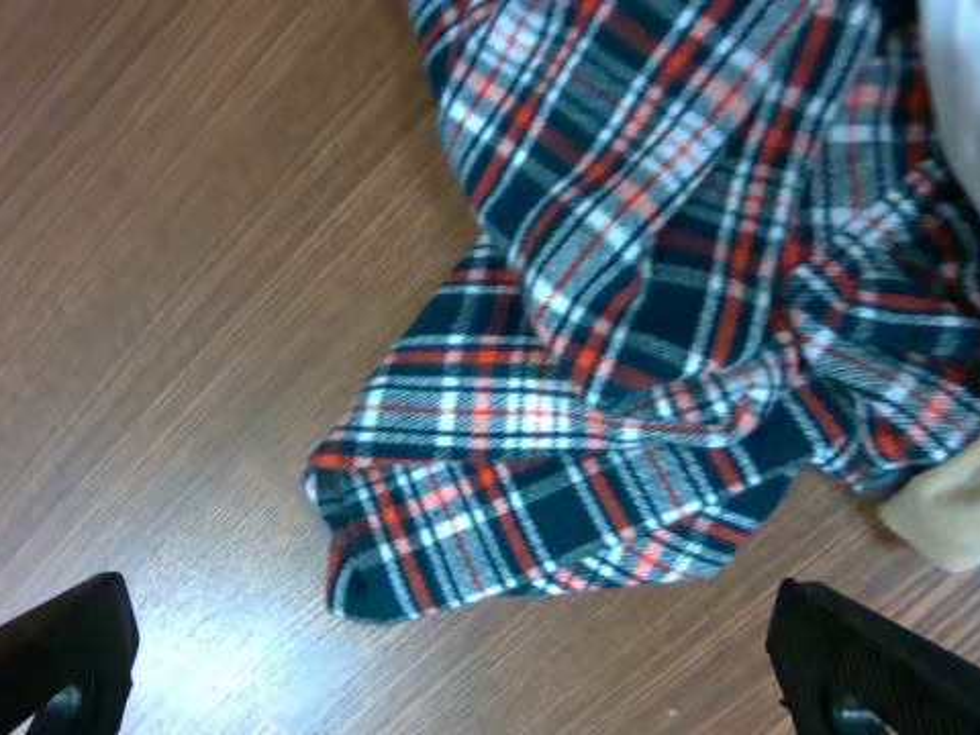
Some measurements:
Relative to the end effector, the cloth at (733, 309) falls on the right.
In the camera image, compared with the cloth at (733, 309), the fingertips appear lower.
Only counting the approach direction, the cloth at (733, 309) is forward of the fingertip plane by 11.9 centimetres.
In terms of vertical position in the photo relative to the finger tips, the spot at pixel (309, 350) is further up.
